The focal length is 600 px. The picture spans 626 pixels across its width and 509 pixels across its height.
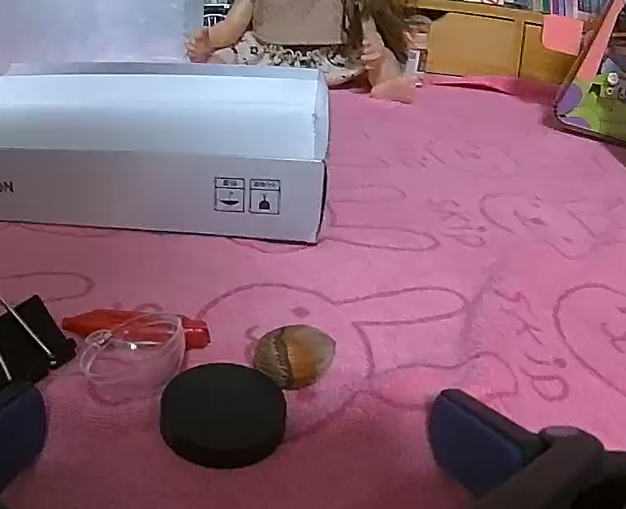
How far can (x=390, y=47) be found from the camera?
55.5 centimetres

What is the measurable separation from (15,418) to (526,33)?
65.5 centimetres

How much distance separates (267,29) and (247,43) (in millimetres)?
25

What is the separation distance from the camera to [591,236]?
11.48 inches

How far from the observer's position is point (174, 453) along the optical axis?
0.15 m

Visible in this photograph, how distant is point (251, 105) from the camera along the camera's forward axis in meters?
0.45

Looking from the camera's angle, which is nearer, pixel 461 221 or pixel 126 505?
pixel 126 505

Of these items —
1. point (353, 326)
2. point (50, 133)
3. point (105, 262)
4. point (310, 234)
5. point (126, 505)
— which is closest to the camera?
point (126, 505)

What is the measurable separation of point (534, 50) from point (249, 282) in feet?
1.77

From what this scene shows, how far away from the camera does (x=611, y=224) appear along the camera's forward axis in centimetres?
31.1

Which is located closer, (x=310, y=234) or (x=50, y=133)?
(x=310, y=234)

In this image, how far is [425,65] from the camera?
63.9cm

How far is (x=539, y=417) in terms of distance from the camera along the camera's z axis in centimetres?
16.9

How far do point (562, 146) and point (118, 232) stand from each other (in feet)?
1.16

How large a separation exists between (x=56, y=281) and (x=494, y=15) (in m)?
0.57

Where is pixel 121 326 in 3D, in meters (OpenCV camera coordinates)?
(-0.058, 0.022, 0.180)

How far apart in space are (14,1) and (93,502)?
1.821ft

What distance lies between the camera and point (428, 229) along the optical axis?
28.4 centimetres

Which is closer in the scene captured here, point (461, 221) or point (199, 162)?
point (199, 162)

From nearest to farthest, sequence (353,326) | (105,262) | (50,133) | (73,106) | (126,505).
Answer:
(126,505) → (353,326) → (105,262) → (50,133) → (73,106)

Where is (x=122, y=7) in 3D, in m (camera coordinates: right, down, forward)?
(-0.183, -0.244, 0.545)

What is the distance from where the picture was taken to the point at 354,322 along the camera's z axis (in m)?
0.21

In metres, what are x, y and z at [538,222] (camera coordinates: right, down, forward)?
(0.118, -0.016, 0.303)
